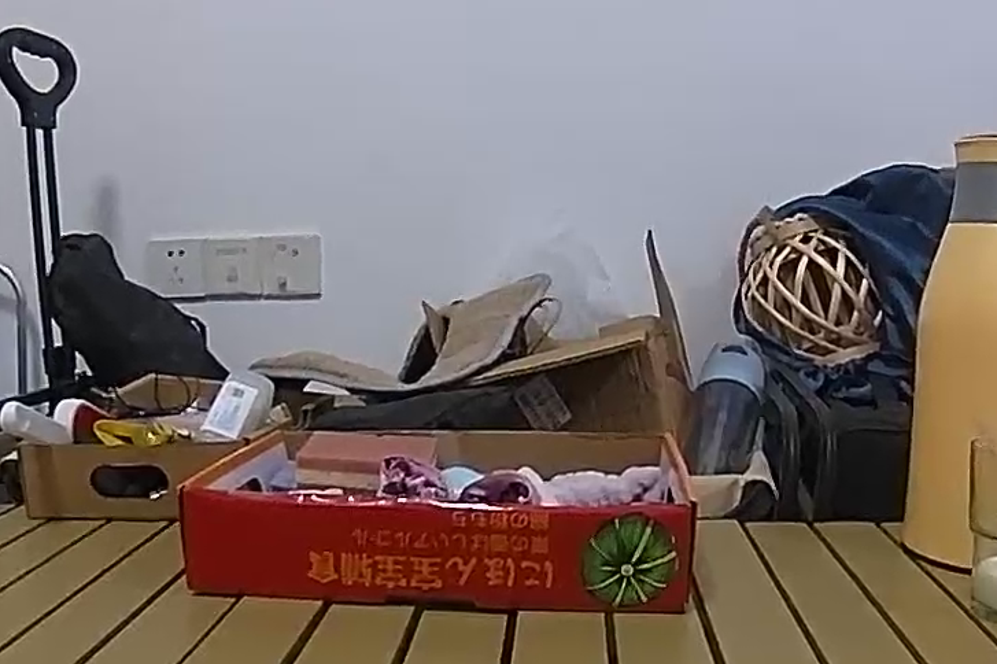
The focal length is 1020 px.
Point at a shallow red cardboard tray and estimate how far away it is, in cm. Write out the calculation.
Pixel: (251, 545)
Edge pixels: (181, 516), (694, 524)
Size in the image = √((694 - 181)² + (524 - 516)²) = 513 px
Real size ≈ 31.7 cm
Depth = focal length × real size / size in the image = 1020 × 31.7 / 513 = 63.0 cm
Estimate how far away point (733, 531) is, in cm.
76.1
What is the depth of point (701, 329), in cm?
131.8
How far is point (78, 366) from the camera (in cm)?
123.4
